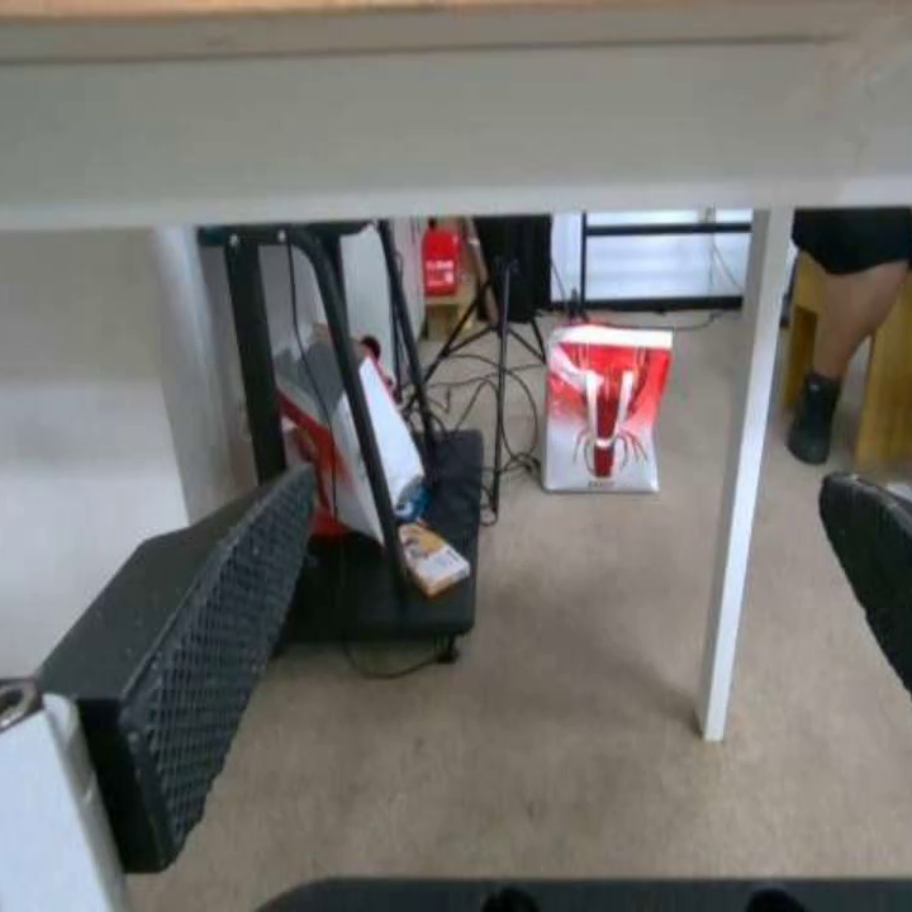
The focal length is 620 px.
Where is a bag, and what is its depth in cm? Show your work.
Location: (606, 369)
Opposite edges: (547, 406), (658, 410)
Size in pixels = √((658 − 547)² + (410 − 406)²) = 111 px
Physical size ≈ 27.4 cm
Distance from the camera = focal length × physical size / size in pixels = 620 × 27.4 / 111 = 153.0 cm
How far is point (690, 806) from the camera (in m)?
0.875
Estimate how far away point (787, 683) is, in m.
1.059
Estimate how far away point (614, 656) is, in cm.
112.9
